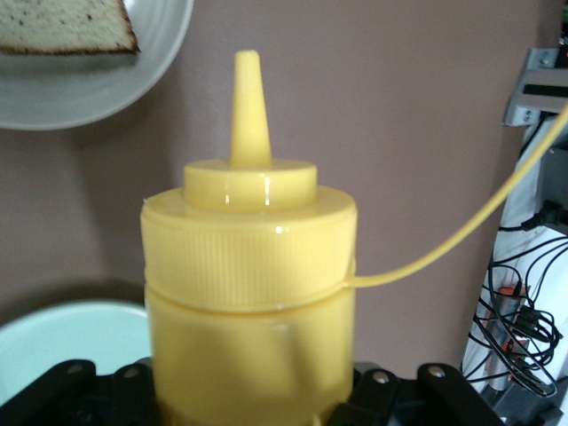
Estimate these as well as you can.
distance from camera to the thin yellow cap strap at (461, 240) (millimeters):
428
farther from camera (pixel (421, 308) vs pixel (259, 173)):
pixel (421, 308)
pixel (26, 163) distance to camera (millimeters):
234
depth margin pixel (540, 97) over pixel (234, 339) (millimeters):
269
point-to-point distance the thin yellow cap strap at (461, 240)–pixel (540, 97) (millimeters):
177
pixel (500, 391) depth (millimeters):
644
